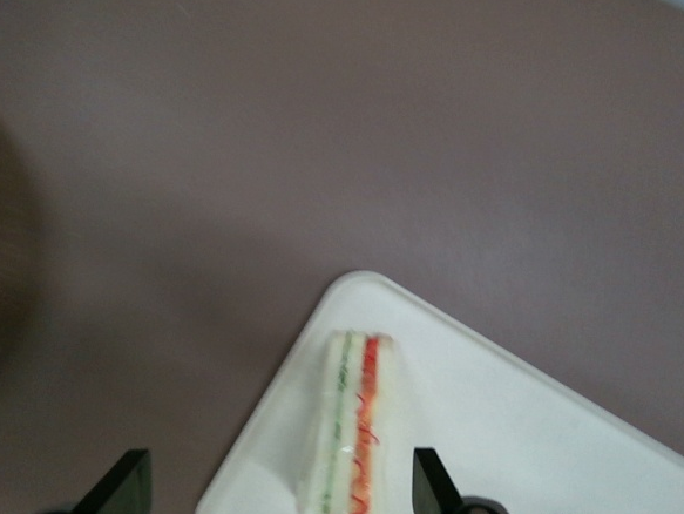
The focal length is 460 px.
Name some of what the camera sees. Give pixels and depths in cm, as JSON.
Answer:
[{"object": "sandwich", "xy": [353, 443], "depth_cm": 29.9}, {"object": "cream tray", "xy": [532, 455], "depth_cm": 36.1}]

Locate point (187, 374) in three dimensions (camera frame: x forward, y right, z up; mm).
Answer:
(365, -125, -96)

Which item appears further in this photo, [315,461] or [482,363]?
[482,363]

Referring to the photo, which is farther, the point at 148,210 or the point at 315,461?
the point at 148,210

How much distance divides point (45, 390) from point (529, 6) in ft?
1.621

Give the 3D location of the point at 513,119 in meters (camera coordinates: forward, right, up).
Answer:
(0.360, 0.135, 0.108)

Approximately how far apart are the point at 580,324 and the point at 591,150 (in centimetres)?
13.8

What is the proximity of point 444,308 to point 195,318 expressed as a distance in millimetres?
200

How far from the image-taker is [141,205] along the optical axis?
0.364 metres

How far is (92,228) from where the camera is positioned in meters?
0.365

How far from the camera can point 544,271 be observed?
36.0 centimetres

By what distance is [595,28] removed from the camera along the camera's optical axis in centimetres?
35.9

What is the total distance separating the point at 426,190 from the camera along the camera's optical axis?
36.1cm

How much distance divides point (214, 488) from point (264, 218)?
222 millimetres

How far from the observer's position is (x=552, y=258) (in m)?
0.360

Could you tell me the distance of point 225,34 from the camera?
1.190 ft

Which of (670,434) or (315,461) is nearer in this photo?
(315,461)

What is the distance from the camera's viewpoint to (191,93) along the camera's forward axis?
14.30 inches
